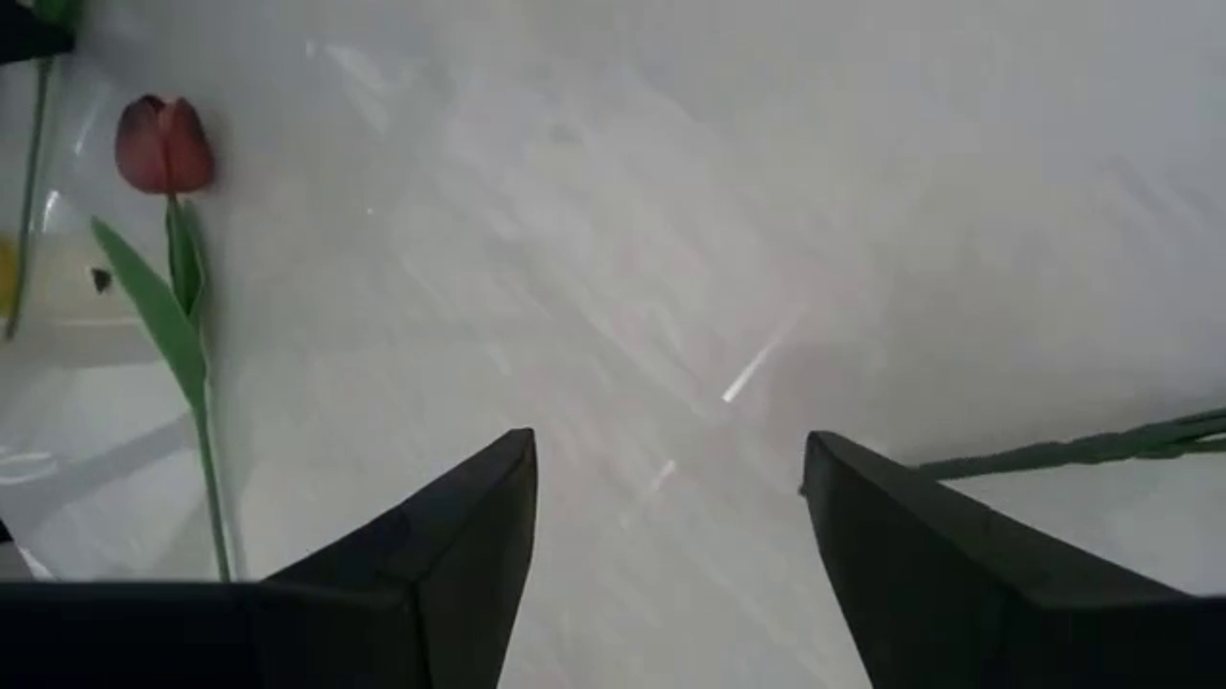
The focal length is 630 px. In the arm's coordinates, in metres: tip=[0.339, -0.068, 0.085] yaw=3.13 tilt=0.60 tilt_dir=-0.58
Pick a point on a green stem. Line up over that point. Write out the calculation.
Green stem: at (198, 412)
Where the gripper would land: (802, 398)
Error right in the picture ≈ -0.308 m
Error up in the picture ≈ -0.027 m
Picture right, in the arm's axes = (cos(yaw), sin(yaw)) = (cos(3.13), sin(3.13)) = (-1.000, 0.012)
Picture up, in the arm's axes = (-sin(yaw), cos(yaw)) = (-0.012, -1.000)
Move = error right * picture right + error up * picture up = -0.308 * (-1.000, 0.012) + (-0.027) * (-0.012, -1.000) = (0.308, 0.023) m
Goal = tip + move = (0.339, -0.068) + (0.308, 0.023) = (0.647, -0.045) m
Length of the move = sqrt(0.308^2 + 0.023^2) = 0.309 m
Lined up before moving (within 0.02 m)? 0.309 >= 0.02, so no
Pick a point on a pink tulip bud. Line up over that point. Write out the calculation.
Pink tulip bud: at (163, 154)
Where the gripper would land: (802, 398)
Error right in the picture ≈ -0.283 m
Error up in the picture ≈ 0.099 m
Picture right, in the arm's axes = (cos(yaw), sin(yaw)) = (cos(3.13), sin(3.13)) = (-1.000, 0.012)
Picture up, in the arm's axes = (-sin(yaw), cos(yaw)) = (-0.012, -1.000)
Move = error right * picture right + error up * picture up = -0.283 * (-1.000, 0.012) + 0.099 * (-0.012, -1.000) = (0.282, -0.102) m
Goal = tip + move = (0.339, -0.068) + (0.282, -0.102) = (0.621, -0.170) m
Length of the move = sqrt(0.282^2 + (-0.102)^2) = 0.300 m
Lined up before moving (within 0.02 m)? 0.300 >= 0.02, so no
